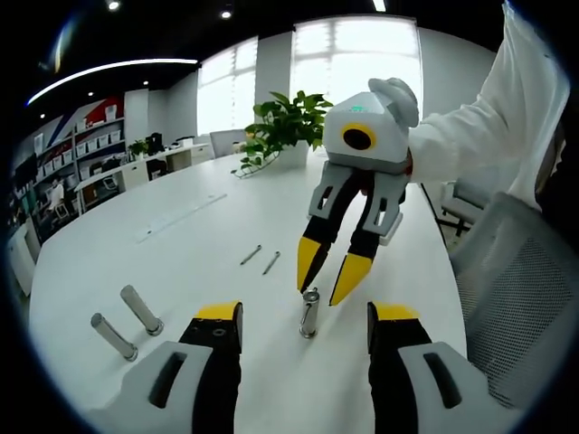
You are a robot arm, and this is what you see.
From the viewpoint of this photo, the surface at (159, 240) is 31 cm away.
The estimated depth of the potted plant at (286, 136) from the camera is 74 cm.
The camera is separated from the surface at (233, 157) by 116 cm.
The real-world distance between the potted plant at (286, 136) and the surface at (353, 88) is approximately 191 cm.
